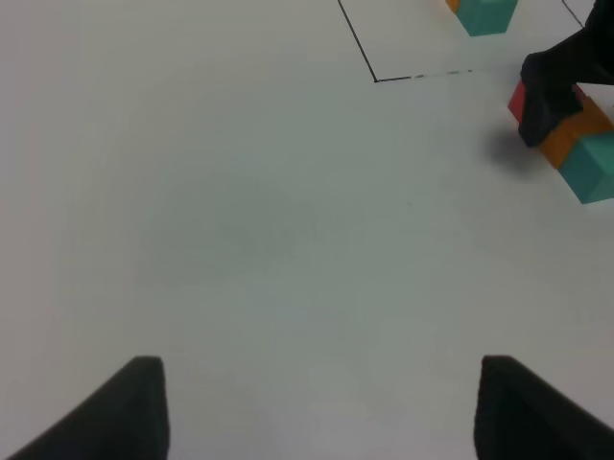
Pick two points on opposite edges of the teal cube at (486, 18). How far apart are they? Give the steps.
Real size ~ 5.1 cm
Edges: (458, 18), (510, 18)
Size in pixels = 510 - 458 = 52 px
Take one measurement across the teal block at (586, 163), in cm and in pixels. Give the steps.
Real size ~ 5.0 cm
Edges: (586, 137), (586, 202)
Size in pixels = 202 - 137 = 65 px
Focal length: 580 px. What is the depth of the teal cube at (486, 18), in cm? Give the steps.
Distance = focal length * real size / size in pixels = 580 * 5.1 / 52 = 56.9 cm
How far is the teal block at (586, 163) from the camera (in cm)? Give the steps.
Distance = focal length * real size / size in pixels = 580 * 5.0 / 65 = 44.6 cm
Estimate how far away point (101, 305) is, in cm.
37.7
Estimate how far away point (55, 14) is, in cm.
56.2
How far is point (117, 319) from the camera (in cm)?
37.2
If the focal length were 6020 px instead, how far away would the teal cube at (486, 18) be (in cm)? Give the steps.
Distance = focal length * real size / size in pixels = 6020 * 5.1 / 52 = 590.4 cm
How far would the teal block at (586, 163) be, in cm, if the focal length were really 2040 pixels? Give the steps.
Distance = focal length * real size / size in pixels = 2040 * 5.0 / 65 = 156.9 cm
